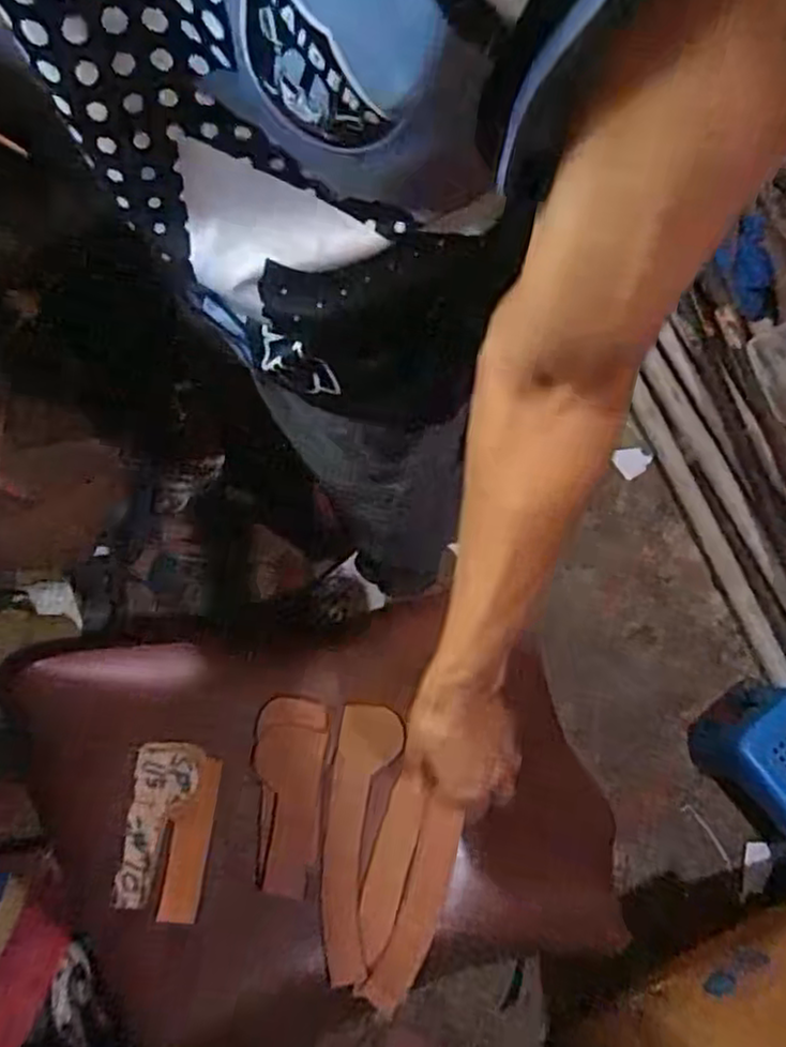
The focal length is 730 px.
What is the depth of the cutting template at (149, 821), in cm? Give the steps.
Opposite edges: (171, 741), (141, 909)
Actual span ≈ 14.2 cm
Span in the image = √((171 - 141)² + (909 - 741)²) = 171 px
Depth = focal length × actual span / span in the image = 730 × 14.2 / 171 = 60.6 cm
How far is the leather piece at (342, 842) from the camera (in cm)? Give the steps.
Opposite edges: (376, 707), (332, 985)
Actual span ≈ 23.5 cm
Span in the image = √((376 - 332)² + (985 - 707)²) = 281 px
Depth = focal length × actual span / span in the image = 730 × 23.5 / 281 = 61.0 cm
